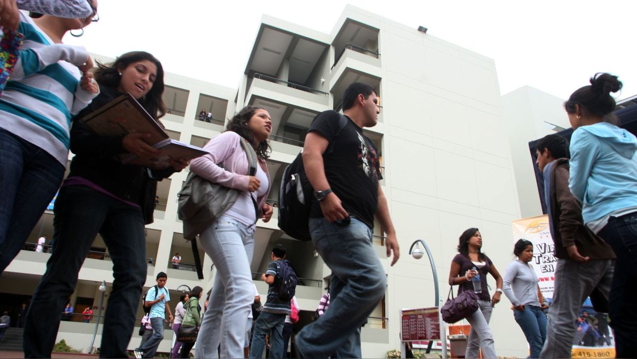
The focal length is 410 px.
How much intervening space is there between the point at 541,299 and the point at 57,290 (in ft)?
20.2

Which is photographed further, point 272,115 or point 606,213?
point 272,115

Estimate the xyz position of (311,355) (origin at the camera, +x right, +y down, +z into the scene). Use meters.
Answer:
(-0.04, 0.91, 2.13)

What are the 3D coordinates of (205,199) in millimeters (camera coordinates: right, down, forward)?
(-742, 132, 2680)

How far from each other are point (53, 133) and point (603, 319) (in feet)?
26.6

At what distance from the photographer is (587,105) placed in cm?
282

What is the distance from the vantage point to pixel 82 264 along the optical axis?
2.25 m

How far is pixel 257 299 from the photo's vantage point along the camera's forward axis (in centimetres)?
762

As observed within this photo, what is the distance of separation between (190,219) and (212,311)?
25.1 inches

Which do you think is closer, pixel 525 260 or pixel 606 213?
pixel 606 213

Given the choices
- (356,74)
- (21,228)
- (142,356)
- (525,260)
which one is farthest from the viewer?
(356,74)

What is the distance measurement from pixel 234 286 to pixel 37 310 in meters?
0.99

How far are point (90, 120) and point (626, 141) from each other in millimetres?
3164

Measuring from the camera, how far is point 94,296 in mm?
23562

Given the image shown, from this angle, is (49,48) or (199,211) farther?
(199,211)

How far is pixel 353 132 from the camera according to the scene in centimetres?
268

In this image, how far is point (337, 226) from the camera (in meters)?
2.33

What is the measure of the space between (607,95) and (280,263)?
488 cm

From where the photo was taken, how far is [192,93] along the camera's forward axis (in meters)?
25.4

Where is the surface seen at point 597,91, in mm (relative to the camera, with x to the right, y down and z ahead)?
(1925, -608, 2822)

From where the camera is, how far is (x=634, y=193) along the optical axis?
234cm

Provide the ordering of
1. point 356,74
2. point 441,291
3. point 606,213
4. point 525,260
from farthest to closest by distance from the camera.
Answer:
point 356,74
point 441,291
point 525,260
point 606,213

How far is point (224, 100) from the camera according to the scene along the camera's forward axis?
26453mm
